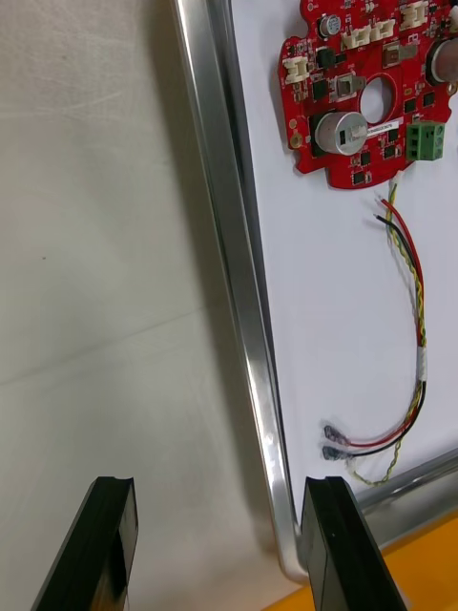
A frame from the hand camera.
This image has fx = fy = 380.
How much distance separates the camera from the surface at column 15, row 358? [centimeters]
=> Its depth is about 15.5 cm.
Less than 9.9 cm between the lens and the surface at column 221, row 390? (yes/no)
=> no
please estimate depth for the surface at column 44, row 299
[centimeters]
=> Roughly 15.2 cm.
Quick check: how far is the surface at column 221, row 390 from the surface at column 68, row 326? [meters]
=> Approximately 0.084 m.
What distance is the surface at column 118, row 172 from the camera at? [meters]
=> About 0.149 m.
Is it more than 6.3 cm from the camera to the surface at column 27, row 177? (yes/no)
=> yes
